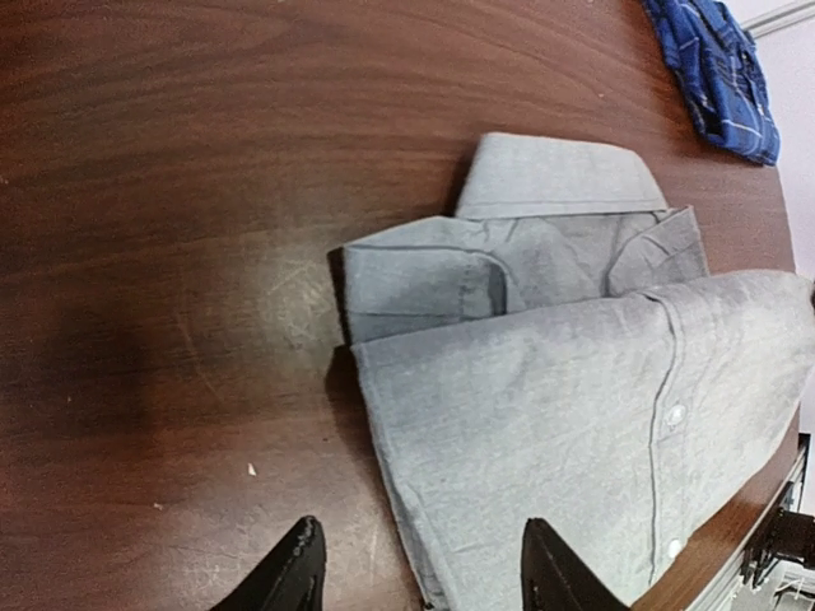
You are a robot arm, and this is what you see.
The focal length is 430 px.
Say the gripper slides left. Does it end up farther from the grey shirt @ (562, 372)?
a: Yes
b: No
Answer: a
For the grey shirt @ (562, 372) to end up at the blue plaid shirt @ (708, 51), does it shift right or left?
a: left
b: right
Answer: b
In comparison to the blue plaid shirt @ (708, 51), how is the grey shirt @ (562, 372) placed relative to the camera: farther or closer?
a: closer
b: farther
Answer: a
